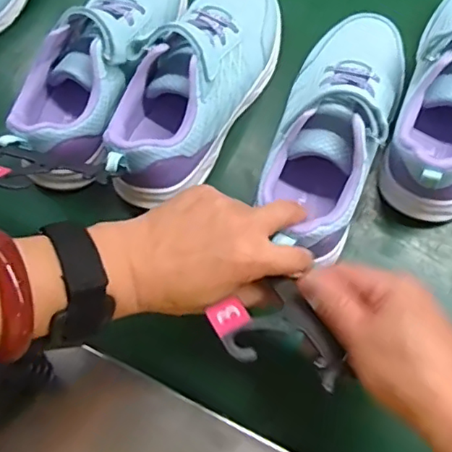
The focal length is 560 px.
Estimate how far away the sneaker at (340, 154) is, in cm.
44.8
